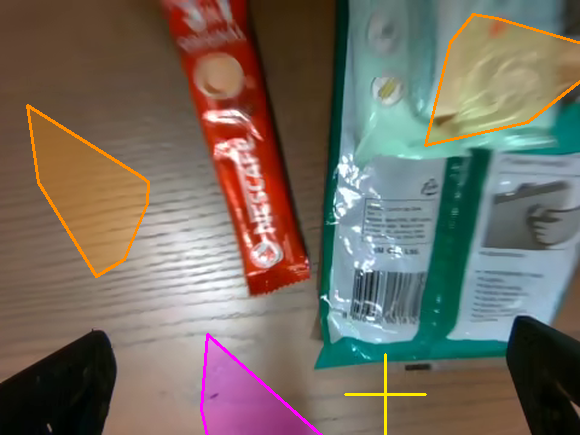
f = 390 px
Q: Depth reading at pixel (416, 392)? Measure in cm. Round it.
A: 25
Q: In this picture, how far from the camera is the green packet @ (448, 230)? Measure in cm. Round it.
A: 19
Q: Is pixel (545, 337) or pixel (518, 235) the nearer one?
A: pixel (545, 337)
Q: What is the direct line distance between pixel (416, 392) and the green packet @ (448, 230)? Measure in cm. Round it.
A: 12
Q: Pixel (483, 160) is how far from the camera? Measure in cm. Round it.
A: 17
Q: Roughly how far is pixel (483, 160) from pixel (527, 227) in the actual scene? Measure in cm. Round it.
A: 4
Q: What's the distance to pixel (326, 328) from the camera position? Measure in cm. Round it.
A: 21
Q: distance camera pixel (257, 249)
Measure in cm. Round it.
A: 19
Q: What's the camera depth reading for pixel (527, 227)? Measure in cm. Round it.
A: 19
